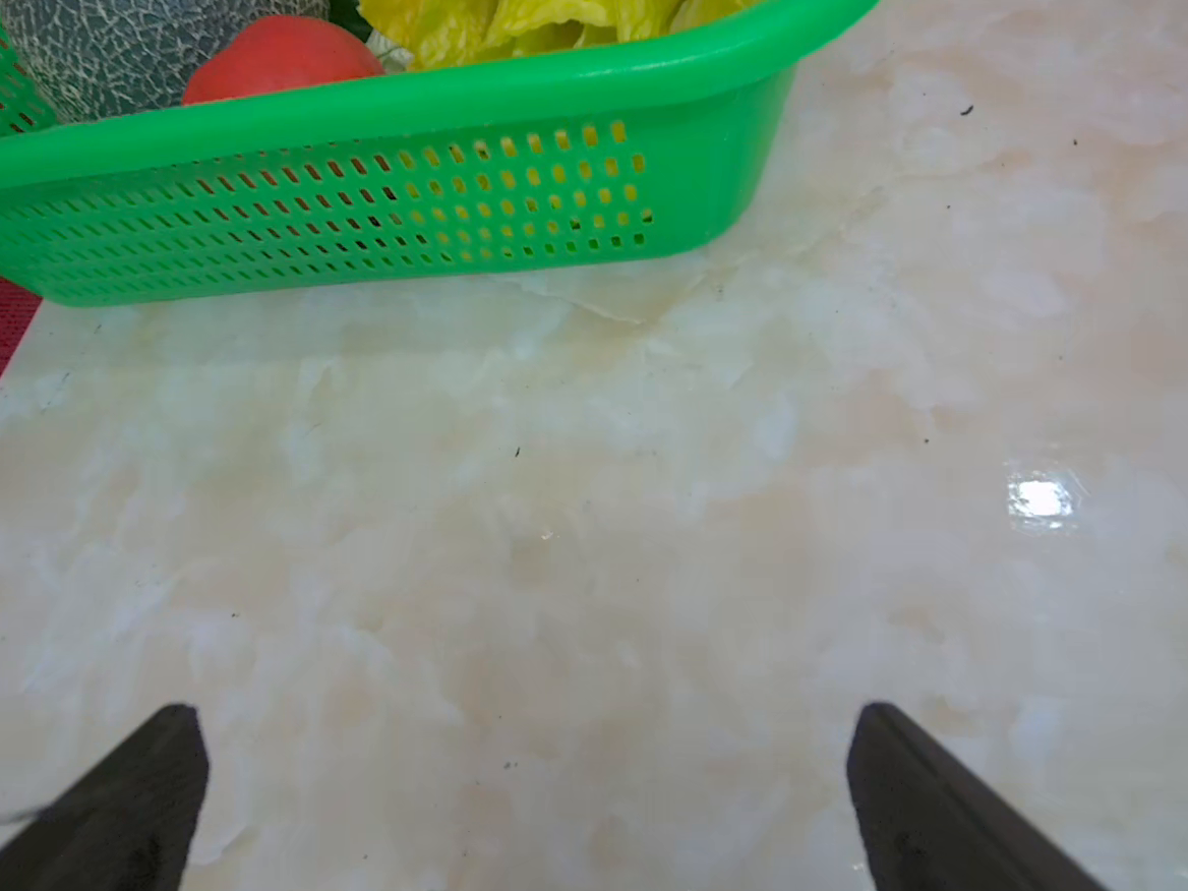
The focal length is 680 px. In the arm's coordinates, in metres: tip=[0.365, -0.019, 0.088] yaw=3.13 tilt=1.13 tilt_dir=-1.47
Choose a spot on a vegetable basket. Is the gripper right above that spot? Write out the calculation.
Vegetable basket: at (308, 113)
Spot straight below the gripper: (619, 800)
Offset right in the picture ≈ -0.055 m
Offset up in the picture ≈ 0.131 m
Picture right, in the arm's axes = (cos(yaw), sin(yaw)) = (cos(3.13), sin(3.13)) = (-1.000, 0.012)
Picture up, in the arm's axes = (-sin(yaw), cos(yaw)) = (-0.012, -1.000)
Move = offset right × picture right + offset up × picture up = -0.055 × (-1.000, 0.012) + 0.131 × (-0.012, -1.000) = (0.053, -0.132) m
New position = tip + move = (0.365, -0.019) + (0.053, -0.132) = (0.418, -0.151) m
Distance to move = √(0.053² + (-0.132)²) = 0.142 m
Lined up (within 0.02 m)? 0.142 ≥ 0.02, so no
